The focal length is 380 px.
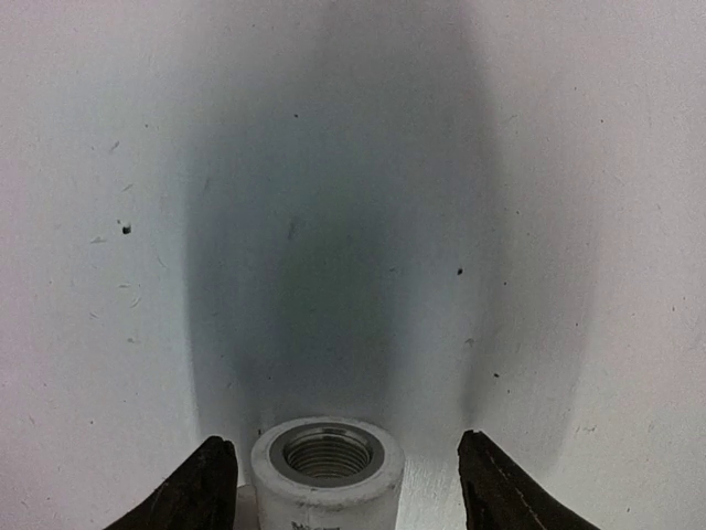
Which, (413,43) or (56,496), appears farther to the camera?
(56,496)

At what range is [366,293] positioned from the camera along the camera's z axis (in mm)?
99

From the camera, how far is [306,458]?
0.09 m

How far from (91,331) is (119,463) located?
56 millimetres

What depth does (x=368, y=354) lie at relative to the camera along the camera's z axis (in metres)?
0.10

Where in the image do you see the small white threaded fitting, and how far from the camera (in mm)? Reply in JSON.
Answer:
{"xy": [325, 465], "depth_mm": 93}

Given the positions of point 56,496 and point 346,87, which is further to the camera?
point 56,496

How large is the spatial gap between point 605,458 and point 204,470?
123 millimetres

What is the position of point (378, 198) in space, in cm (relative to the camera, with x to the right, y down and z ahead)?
(0.9, -1.7, 9.6)

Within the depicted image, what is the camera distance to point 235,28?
0.10 m

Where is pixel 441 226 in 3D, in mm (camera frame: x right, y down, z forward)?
(25, -10, 95)

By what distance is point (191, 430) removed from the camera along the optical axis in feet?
0.37

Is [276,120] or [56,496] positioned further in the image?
[56,496]

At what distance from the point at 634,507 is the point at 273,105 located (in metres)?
0.19

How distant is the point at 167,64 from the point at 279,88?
4.0 cm

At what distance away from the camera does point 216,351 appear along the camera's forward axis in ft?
0.35

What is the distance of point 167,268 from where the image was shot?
10.6cm

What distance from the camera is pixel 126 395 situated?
114 millimetres
